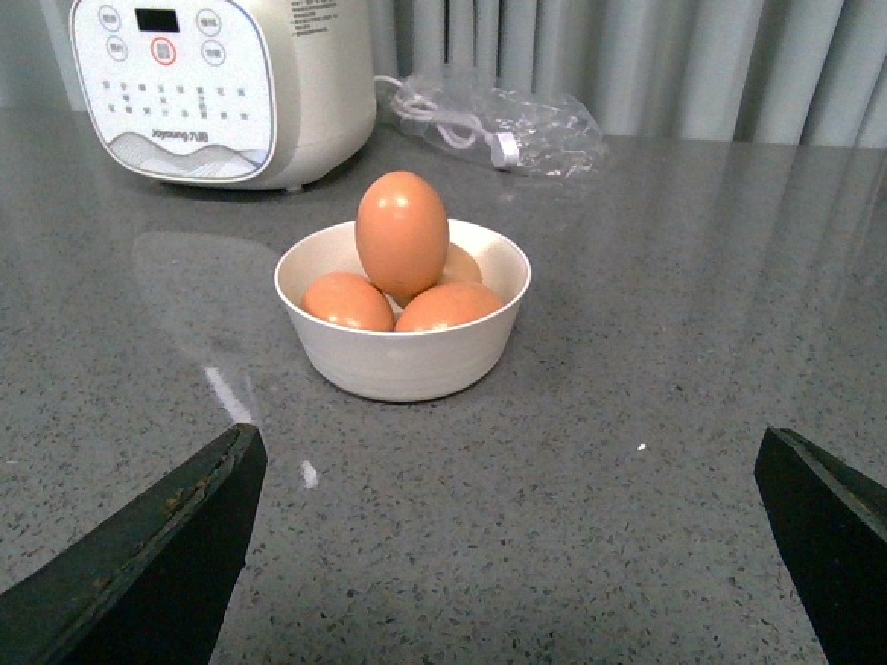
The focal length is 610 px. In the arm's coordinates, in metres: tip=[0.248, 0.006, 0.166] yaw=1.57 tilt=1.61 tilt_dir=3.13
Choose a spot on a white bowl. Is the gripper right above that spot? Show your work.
White bowl: pixel (406, 367)
Going straight down, the gripper lands: below the picture
Offset right in the picture ≈ -0.028 m
Offset up in the picture ≈ 0.133 m
Picture right, in the arm's axes = (cos(yaw), sin(yaw)) = (cos(1.57), sin(1.57)) = (0.001, 1.000)
Picture up, in the arm's axes = (-sin(yaw), cos(yaw)) = (-1.000, 0.001)
Move = offset right · picture right + offset up · picture up = -0.028 · (0.001, 1.000) + 0.133 · (-1.000, 0.001) = (-0.133, -0.028) m
Target = tip + move = (0.248, 0.006) + (-0.133, -0.028) = (0.115, -0.022) m
Length of the move = √((-0.133)² + (-0.028)²) = 0.136 m
Lined up (within 0.02 m)? 0.136 ≥ 0.02, so no
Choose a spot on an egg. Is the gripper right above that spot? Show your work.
Egg: pixel (403, 235)
Going straight down, the gripper lands: below the picture
Offset right in the picture ≈ -0.029 m
Offset up in the picture ≈ 0.171 m
Picture right, in the arm's axes = (cos(yaw), sin(yaw)) = (cos(1.57), sin(1.57)) = (0.001, 1.000)
Picture up, in the arm's axes = (-sin(yaw), cos(yaw)) = (-1.000, 0.001)
Move = offset right · picture right + offset up · picture up = -0.029 · (0.001, 1.000) + 0.171 · (-1.000, 0.001) = (-0.171, -0.029) m
Target = tip + move = (0.248, 0.006) + (-0.171, -0.029) = (0.077, -0.023) m
Length of the move = √((-0.171)² + (-0.029)²) = 0.173 m
Lined up (within 0.02 m)? 0.173 ≥ 0.02, so no
